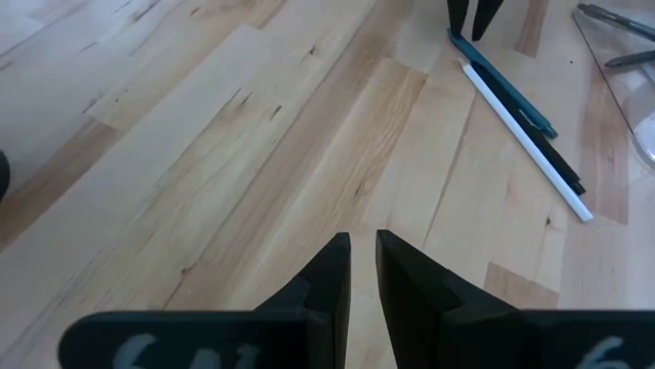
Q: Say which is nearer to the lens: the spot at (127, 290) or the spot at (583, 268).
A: the spot at (127, 290)
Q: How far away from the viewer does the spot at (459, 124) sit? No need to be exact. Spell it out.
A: two hundred seventy-one millimetres
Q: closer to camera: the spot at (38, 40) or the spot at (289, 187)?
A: the spot at (289, 187)
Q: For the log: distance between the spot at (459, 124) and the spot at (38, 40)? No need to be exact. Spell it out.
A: three hundred fifty-one millimetres
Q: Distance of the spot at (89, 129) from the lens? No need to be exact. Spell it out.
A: two hundred thirty-three millimetres
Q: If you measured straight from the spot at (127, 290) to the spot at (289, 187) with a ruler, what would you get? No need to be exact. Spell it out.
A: one hundred twelve millimetres
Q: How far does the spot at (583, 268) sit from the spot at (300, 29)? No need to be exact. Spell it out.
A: two hundred ninety-six millimetres
